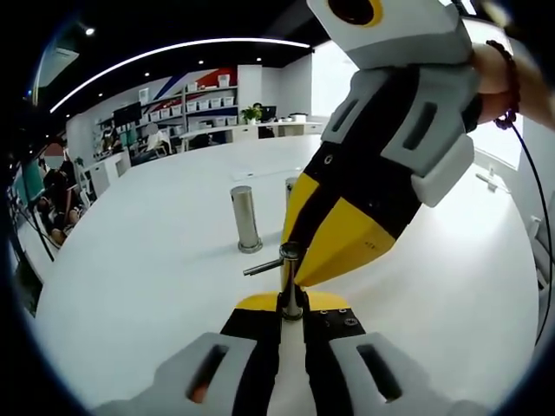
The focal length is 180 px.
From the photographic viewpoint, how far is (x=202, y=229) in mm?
218

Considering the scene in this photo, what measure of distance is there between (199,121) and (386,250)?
5378 millimetres

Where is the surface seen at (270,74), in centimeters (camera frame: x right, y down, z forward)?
(-52.9, -424.1, 453.3)

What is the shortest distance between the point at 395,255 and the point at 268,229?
150 millimetres

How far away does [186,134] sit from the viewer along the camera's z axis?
2.615 m

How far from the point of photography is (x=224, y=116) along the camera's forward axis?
14.457ft

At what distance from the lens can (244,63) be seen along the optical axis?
4103 mm

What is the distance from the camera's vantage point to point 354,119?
0.083 m

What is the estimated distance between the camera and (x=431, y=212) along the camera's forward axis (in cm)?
24.5

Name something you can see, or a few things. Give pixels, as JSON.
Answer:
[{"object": "thin cotter pin", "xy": [261, 266]}]

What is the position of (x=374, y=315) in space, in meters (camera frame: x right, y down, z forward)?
(0.067, 0.081, 0.114)

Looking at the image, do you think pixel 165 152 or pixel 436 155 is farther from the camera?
pixel 165 152

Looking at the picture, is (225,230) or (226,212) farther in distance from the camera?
(226,212)

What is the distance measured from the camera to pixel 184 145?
248.4cm

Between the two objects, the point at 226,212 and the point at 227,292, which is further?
the point at 226,212

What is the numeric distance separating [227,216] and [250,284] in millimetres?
124

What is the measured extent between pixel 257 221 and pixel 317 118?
13.811 ft

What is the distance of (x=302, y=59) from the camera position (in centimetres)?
364.5
